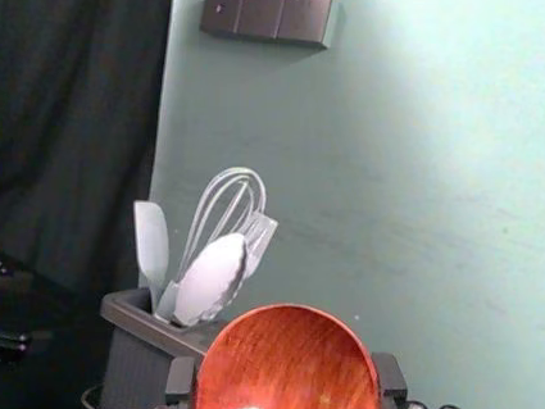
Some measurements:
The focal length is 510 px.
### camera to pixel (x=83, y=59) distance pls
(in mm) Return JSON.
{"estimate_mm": 884}

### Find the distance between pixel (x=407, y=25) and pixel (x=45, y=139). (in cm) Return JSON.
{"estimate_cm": 64.3}

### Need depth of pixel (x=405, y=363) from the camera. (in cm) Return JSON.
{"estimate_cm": 82.4}

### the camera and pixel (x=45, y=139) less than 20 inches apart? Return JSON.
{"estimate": false}

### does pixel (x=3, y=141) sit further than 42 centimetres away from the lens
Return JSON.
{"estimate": true}

